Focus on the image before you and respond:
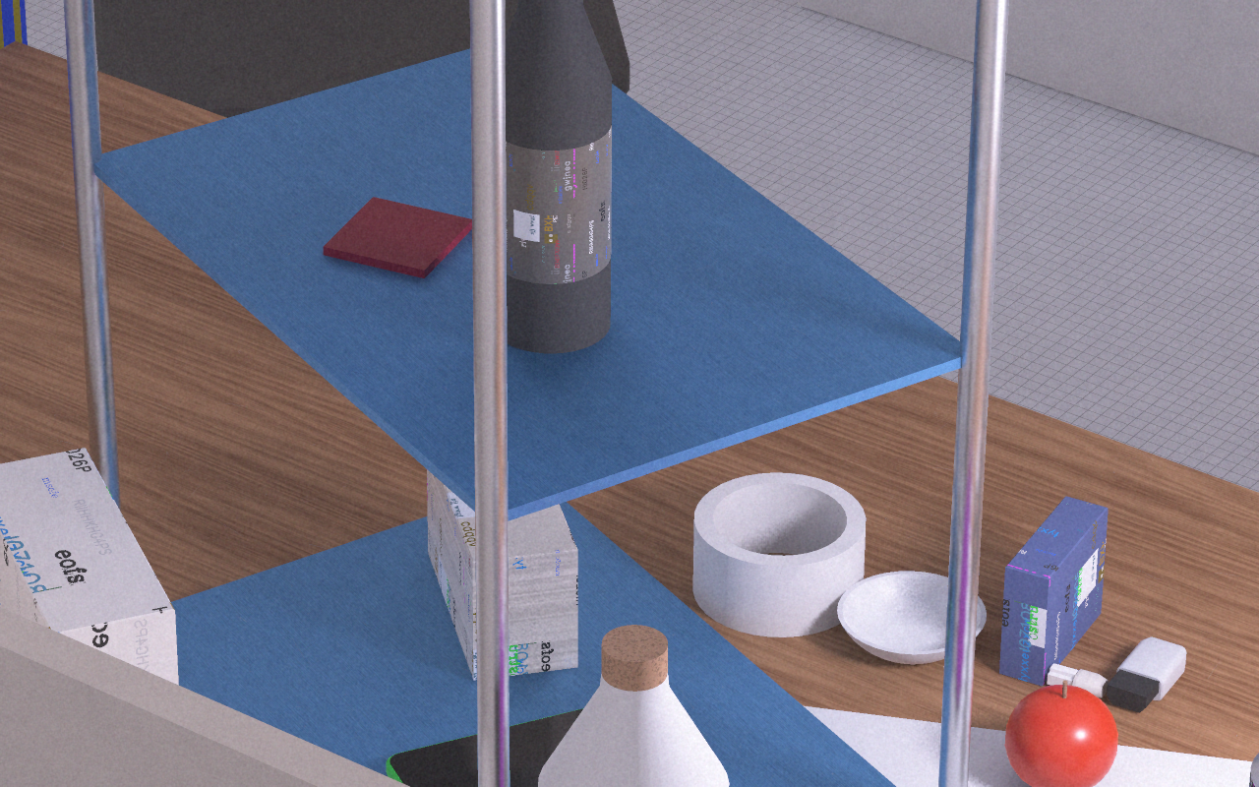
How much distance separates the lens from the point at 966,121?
16.508ft

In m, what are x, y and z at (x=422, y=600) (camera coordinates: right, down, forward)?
(-0.117, 0.117, 2.826)

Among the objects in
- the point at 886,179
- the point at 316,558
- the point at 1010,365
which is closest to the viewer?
the point at 316,558

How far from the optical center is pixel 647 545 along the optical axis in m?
2.89

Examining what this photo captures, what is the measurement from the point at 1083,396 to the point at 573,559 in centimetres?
190.3

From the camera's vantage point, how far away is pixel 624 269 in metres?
2.56

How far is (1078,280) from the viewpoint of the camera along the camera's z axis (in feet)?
15.62

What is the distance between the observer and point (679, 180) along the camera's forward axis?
2.63 meters

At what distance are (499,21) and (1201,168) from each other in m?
2.81

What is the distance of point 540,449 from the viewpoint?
2.41 meters

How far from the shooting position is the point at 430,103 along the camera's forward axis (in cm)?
270.6

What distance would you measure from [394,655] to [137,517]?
217 mm

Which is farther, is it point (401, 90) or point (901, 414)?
point (901, 414)

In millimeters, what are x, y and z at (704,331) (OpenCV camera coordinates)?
(38, -31, 2503)

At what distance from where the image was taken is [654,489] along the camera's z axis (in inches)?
115.76

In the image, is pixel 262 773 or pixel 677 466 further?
pixel 677 466

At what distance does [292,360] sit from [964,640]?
0.64 m
